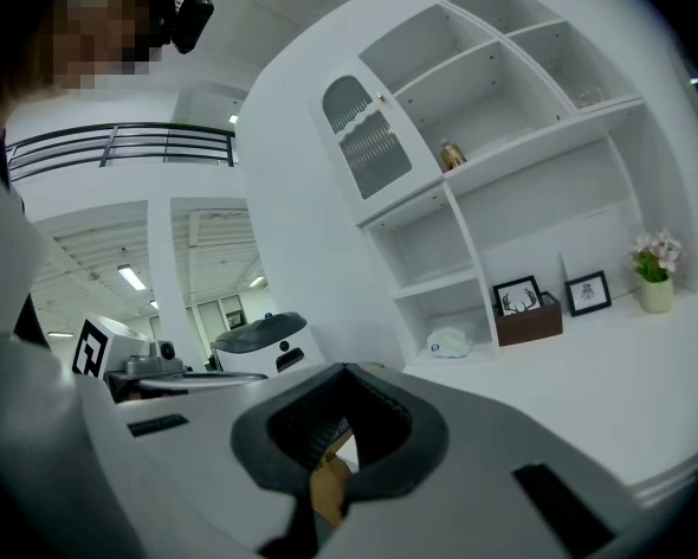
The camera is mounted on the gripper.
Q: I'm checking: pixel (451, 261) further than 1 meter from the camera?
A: No.
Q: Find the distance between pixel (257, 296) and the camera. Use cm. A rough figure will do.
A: 556
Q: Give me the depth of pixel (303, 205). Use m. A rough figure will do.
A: 1.14
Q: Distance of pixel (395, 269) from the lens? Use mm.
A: 631
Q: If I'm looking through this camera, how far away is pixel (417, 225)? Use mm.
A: 685
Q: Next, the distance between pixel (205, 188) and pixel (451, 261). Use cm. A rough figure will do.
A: 215
